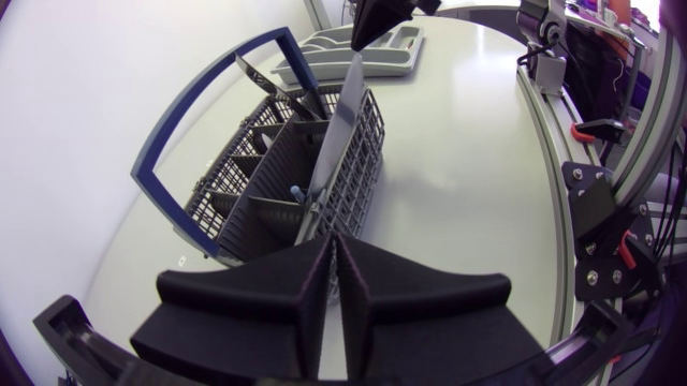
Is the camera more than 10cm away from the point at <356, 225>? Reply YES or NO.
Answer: YES.
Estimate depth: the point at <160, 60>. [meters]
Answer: 0.550m from the camera.
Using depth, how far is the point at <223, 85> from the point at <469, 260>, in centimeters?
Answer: Approximately 89.9cm.
